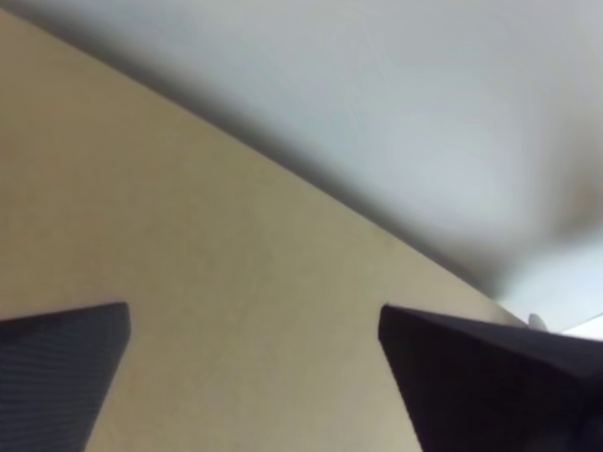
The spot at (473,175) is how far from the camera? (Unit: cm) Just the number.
65.0
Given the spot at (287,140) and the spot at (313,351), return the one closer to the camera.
spot at (313,351)
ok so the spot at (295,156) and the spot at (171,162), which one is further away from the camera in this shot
spot at (295,156)
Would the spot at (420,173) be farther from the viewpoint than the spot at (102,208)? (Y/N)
Y
